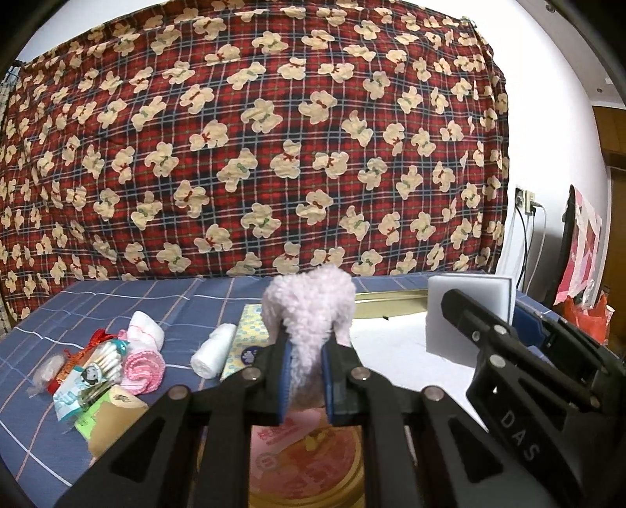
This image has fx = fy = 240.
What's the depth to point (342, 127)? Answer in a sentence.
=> Seen from the camera, point (342, 127) lies at a depth of 42.1 cm.
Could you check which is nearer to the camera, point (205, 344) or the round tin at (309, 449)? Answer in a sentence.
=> Of point (205, 344) and the round tin at (309, 449), the camera is closer to the round tin at (309, 449).
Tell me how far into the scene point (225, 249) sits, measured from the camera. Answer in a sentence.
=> Along the camera's viewing axis, point (225, 249) is 46.0 cm out.
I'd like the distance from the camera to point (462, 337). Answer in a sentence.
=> The distance between the lens and point (462, 337) is 11.4 cm.
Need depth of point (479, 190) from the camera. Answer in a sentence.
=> The camera sees point (479, 190) at a depth of 53.1 cm.
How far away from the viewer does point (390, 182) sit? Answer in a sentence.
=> Judging by eye, point (390, 182) is 49.2 cm from the camera.
